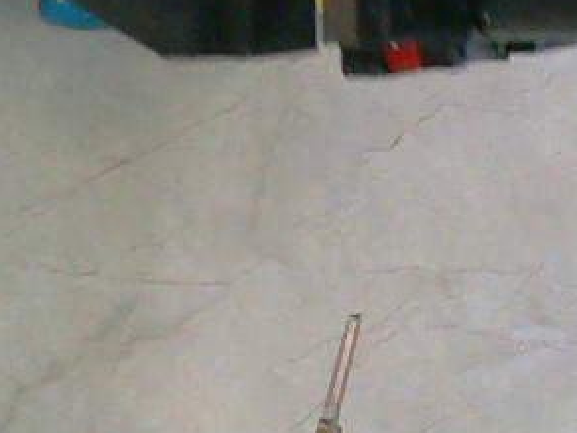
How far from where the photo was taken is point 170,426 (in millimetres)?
217

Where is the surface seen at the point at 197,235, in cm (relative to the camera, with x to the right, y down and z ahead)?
(-2.9, 0.6, 24.9)

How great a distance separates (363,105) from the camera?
1.055 ft

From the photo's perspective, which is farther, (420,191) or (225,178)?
(420,191)

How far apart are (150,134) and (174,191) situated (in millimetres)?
21

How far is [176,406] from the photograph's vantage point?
221mm

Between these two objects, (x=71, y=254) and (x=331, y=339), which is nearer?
(x=71, y=254)

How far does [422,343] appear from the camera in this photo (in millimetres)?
284

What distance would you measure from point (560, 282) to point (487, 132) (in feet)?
0.252

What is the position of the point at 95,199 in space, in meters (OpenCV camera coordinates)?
(-0.058, -0.005, 0.234)

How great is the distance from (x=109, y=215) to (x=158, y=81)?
5.6 centimetres

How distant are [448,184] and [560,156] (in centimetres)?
9.4

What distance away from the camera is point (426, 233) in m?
0.310

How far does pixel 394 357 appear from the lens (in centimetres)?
27.4

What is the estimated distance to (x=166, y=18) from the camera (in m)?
0.131

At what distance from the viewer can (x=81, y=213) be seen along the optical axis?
229 millimetres
